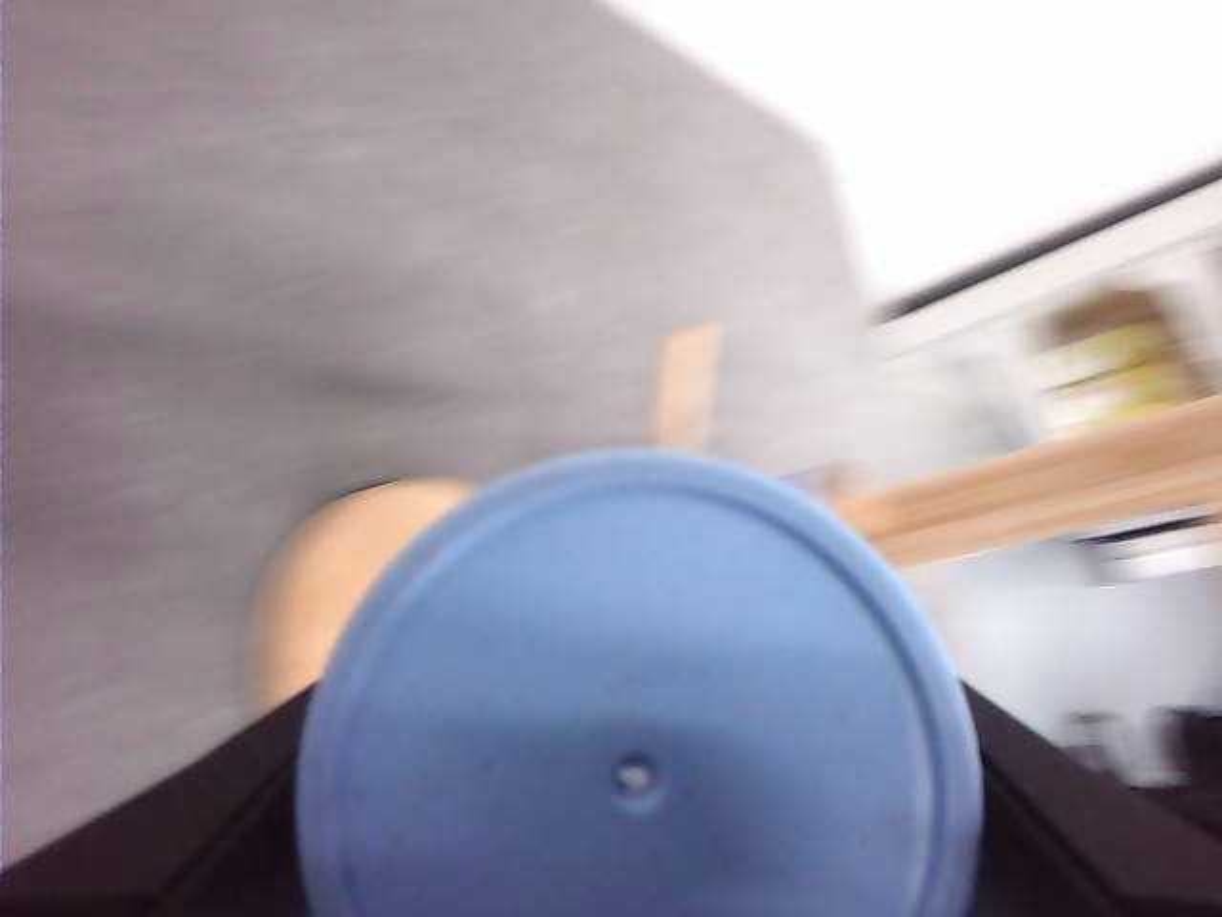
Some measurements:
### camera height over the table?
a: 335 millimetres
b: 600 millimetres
a

